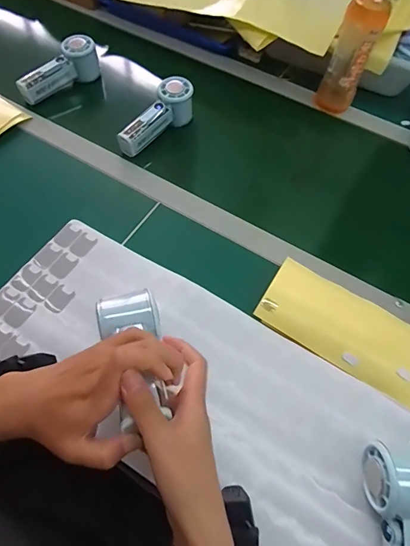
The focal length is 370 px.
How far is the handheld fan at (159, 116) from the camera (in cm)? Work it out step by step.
Opposite edges: (191, 82), (128, 157)
Real span ≈ 15.7 cm
Span in the image = sqrt((191 - 128)^2 + (157 - 82)^2) = 98 px
Depth = focal length * real span / span in the image = 370 * 15.7 / 98 = 59.3 cm
